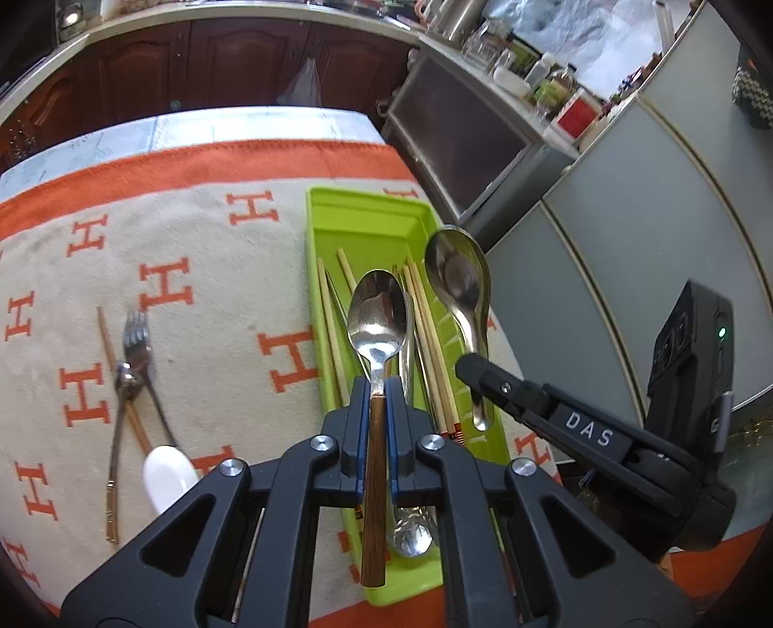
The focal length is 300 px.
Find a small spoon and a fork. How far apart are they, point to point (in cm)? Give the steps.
Small spoon: pixel (457, 266), depth ≈ 17.9 cm
Fork: pixel (138, 351), depth ≈ 14.2 cm
Gap in the image plane ≈ 21.0 cm
Depth gap = 17.9 - 14.2 = 3.7 cm
Total distance = sqrt(gap in the image plane^2 + depth gap^2) = sqrt(21.0^2 + 3.7^2) = 21.3 cm
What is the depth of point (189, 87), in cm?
58.3
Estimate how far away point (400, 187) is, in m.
0.340
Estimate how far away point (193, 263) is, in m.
0.203
